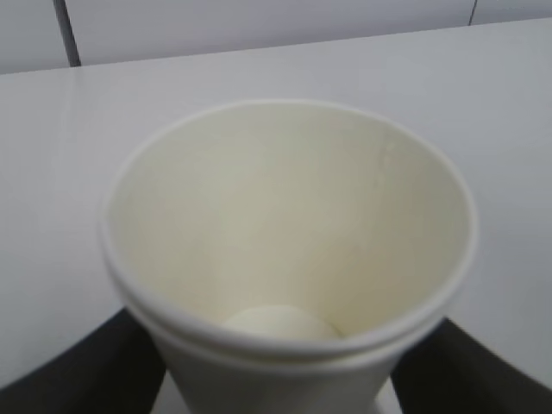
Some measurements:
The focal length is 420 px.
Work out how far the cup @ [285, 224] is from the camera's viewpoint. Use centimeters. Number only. 13.3
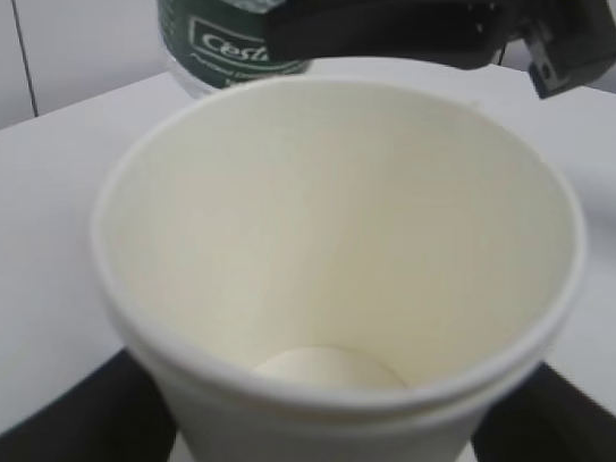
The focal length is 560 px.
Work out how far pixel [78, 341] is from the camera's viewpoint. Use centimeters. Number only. 24.0
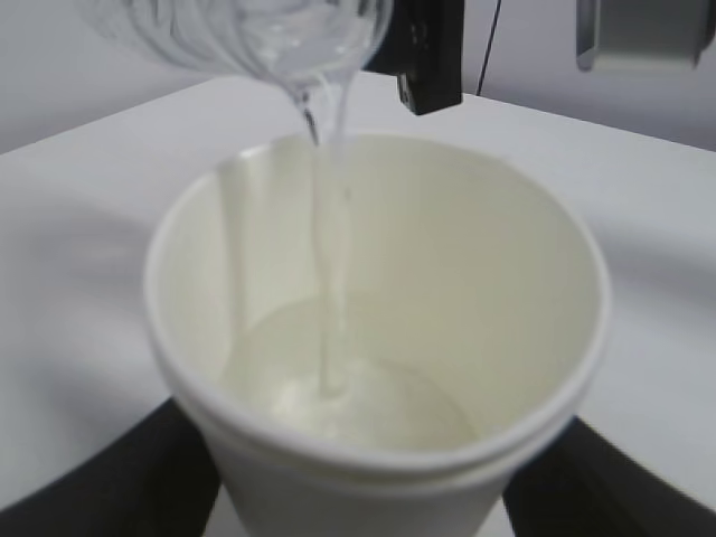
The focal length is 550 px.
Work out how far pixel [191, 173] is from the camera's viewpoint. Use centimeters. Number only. 39.9
